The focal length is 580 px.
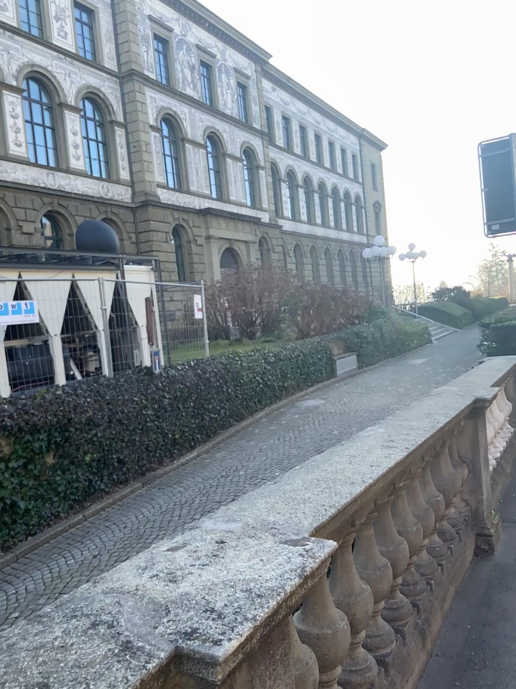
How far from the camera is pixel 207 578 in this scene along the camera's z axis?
46.2 inches

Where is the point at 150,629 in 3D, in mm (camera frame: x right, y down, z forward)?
(-185, 510, 1003)

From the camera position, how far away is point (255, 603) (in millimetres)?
1076

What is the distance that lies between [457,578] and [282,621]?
2354mm

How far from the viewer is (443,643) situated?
110 inches

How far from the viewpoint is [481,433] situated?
12.8 feet

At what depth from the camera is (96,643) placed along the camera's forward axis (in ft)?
3.16

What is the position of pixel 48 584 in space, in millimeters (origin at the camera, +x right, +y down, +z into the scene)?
(-446, 528, 1232)

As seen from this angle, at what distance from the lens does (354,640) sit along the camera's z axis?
6.88 feet

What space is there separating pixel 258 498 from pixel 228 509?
0.10 meters

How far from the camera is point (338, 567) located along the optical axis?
6.71ft

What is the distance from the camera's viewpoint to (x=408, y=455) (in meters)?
2.22

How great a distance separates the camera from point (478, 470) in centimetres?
386

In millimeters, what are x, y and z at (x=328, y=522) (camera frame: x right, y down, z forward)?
(217, 566, 1761)
